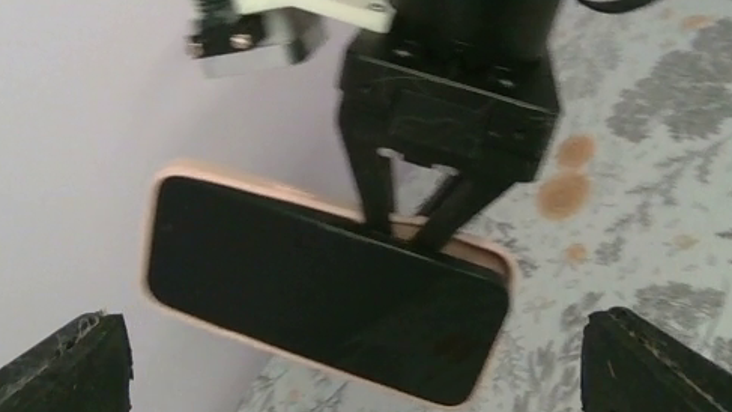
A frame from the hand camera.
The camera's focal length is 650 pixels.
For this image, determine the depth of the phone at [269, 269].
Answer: Around 26.6 cm.
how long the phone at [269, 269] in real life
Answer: Around 14.9 cm.
